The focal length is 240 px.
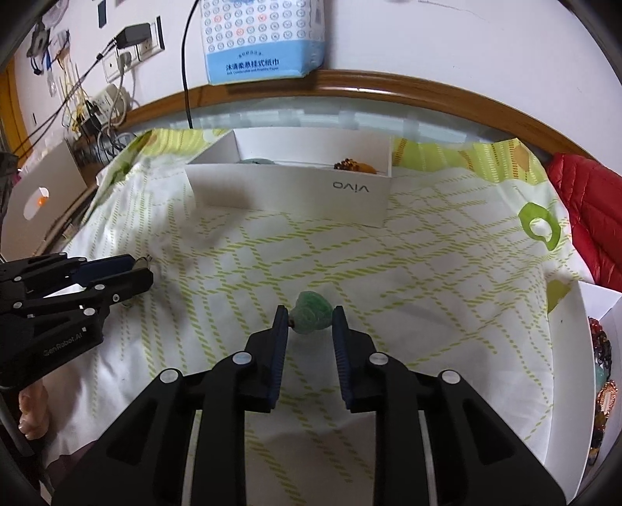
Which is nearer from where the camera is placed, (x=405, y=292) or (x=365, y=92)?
(x=405, y=292)

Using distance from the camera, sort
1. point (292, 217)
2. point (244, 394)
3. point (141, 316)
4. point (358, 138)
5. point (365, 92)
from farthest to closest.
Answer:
1. point (365, 92)
2. point (358, 138)
3. point (292, 217)
4. point (141, 316)
5. point (244, 394)

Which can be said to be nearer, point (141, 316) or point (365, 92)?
point (141, 316)

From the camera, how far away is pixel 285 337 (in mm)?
99

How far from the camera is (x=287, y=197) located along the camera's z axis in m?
0.19

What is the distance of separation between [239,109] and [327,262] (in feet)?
1.08

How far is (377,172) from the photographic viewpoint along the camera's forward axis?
0.23 m

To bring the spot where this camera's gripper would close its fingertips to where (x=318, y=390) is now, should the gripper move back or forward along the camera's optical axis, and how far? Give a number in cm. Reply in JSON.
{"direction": "back", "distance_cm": 2.2}

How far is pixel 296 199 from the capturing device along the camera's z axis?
0.614 ft

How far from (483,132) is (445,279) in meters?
0.26

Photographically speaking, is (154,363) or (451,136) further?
(451,136)

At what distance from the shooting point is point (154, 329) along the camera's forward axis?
13.3 centimetres

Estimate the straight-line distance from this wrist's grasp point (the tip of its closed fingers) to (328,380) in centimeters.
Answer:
3.4

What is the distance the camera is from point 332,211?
7.33 inches

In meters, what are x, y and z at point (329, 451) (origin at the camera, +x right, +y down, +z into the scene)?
(0.010, 0.093, 0.085)

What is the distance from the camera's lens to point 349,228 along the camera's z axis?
7.17 inches

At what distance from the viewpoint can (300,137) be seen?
0.24 metres

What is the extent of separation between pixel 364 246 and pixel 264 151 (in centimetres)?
17.6

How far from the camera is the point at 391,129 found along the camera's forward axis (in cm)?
29.8

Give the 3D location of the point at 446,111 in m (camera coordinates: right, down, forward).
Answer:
(0.176, -0.183, 0.227)

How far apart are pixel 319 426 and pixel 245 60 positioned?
363 millimetres

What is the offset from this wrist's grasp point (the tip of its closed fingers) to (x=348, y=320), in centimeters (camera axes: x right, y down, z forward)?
(2.2, 0.2, 0.5)

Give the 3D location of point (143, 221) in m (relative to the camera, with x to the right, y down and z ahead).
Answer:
(-0.184, -0.038, 0.218)

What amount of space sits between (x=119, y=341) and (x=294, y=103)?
0.37m

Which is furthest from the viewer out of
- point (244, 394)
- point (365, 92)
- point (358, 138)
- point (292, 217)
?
point (365, 92)

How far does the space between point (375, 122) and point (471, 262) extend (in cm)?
25.0

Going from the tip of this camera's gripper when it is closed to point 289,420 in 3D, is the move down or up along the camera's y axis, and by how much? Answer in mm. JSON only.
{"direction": "down", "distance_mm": 45}
